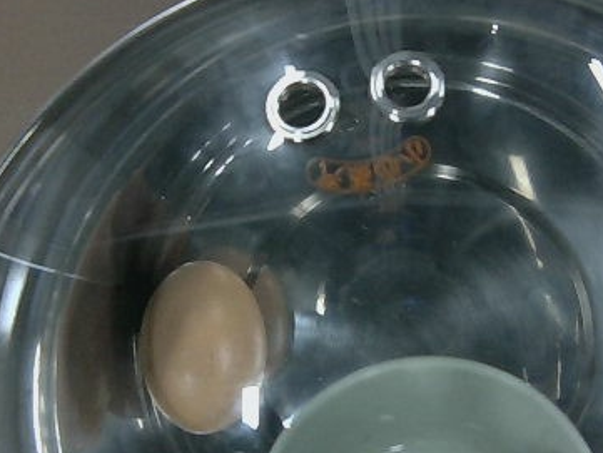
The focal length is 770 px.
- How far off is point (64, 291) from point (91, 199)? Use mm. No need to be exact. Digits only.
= 26
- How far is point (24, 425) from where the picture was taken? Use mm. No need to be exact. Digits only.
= 214
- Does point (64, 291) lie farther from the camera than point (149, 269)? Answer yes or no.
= No.
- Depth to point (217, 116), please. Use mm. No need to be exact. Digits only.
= 232
